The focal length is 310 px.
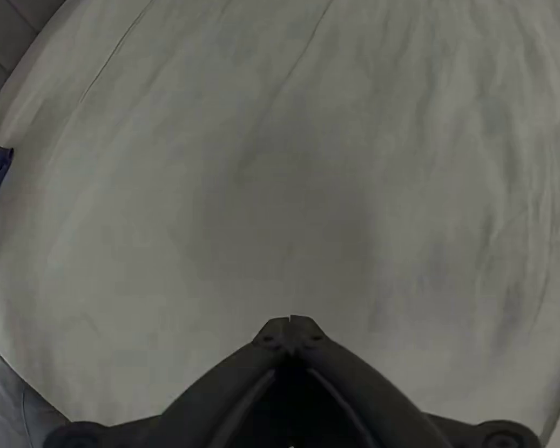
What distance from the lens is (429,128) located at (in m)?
0.163

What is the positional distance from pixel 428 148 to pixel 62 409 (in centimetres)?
33.1

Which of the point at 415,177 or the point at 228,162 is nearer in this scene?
the point at 415,177

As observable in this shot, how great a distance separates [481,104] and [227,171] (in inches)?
6.74

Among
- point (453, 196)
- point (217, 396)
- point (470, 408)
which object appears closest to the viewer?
point (217, 396)

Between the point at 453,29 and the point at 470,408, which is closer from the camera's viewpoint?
the point at 470,408

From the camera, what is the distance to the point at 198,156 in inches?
8.15

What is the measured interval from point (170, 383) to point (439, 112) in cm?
23.4

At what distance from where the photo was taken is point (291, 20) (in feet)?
0.743

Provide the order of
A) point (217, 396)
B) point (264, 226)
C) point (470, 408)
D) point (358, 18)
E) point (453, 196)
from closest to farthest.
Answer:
1. point (217, 396)
2. point (470, 408)
3. point (453, 196)
4. point (264, 226)
5. point (358, 18)

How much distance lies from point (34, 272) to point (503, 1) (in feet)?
1.640

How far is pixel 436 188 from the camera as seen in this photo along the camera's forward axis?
152mm

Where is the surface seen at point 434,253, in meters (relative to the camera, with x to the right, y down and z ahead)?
(0.078, 0.016, 0.143)

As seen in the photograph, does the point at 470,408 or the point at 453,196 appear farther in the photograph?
the point at 453,196

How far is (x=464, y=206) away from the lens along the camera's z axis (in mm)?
144

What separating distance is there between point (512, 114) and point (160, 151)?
0.251 meters

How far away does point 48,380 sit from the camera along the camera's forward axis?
0.640 ft

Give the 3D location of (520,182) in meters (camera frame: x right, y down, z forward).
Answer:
(0.135, -0.020, 0.136)

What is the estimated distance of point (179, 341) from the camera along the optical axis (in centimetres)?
17.2

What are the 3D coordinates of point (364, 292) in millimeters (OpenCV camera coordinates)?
(42, 35, 149)

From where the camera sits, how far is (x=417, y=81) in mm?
174

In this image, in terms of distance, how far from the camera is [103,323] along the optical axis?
0.633ft

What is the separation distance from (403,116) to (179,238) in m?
0.161
